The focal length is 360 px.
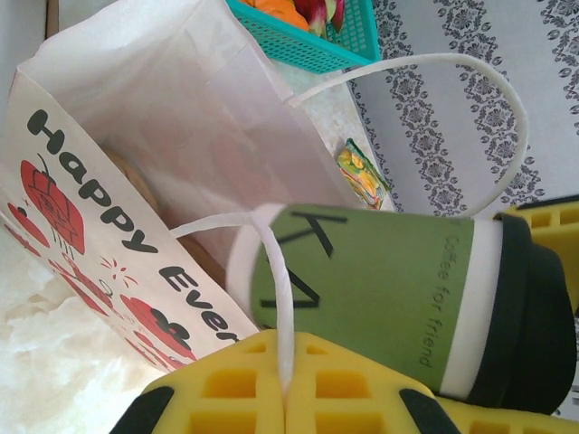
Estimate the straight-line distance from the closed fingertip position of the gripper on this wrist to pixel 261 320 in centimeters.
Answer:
5.9

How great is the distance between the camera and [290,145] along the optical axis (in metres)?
0.223

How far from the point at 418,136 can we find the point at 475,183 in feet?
0.473

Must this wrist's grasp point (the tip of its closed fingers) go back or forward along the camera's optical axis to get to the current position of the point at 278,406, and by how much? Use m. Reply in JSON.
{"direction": "back", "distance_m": 0.034}

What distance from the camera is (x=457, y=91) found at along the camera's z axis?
25.56 inches

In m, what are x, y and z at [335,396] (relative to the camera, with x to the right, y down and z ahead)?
(0.011, 0.037, 0.074)

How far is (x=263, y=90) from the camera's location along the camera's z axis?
0.681ft

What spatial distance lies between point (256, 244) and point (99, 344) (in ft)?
0.900

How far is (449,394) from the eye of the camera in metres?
0.114

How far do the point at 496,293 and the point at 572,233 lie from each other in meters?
0.065

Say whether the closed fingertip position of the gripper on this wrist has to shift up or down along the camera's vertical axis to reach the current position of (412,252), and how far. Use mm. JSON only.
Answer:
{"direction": "up", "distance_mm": 22}

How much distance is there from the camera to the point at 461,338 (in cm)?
10.9

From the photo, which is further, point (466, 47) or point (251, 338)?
point (466, 47)

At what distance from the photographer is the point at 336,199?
0.230 meters

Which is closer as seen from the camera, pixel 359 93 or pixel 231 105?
pixel 231 105

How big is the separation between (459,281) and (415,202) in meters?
0.705

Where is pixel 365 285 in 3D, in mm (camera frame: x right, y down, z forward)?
(29, 23, 128)

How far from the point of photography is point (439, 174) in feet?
2.373

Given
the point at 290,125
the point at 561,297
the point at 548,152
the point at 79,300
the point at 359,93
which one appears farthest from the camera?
the point at 359,93

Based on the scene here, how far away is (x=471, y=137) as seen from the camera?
2.166ft

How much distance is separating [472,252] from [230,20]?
0.163 m

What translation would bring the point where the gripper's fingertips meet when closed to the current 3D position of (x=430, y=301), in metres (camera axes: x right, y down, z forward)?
(0.047, -0.008, 0.022)

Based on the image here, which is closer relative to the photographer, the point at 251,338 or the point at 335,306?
the point at 251,338

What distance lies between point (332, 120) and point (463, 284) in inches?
22.44

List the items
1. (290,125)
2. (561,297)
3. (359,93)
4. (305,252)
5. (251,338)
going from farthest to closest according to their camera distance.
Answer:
(359,93) > (290,125) > (305,252) > (561,297) > (251,338)

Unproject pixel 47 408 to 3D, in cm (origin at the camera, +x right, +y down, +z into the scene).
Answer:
(-20.7, 16.5, 30.9)

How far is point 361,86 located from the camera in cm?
77.0
